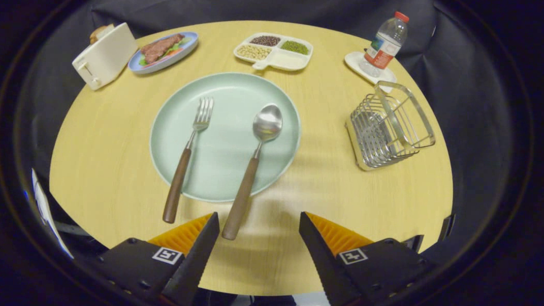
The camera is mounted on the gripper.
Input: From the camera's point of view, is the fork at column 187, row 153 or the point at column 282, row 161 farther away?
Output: The point at column 282, row 161.
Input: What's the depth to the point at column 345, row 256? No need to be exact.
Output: 7 cm.
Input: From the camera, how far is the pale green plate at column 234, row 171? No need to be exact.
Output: 20 cm.
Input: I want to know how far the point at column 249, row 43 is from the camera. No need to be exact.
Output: 29 cm.
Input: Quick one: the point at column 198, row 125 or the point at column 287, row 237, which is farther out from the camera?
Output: The point at column 198, row 125.
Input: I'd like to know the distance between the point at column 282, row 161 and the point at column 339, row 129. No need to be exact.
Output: 11 cm.
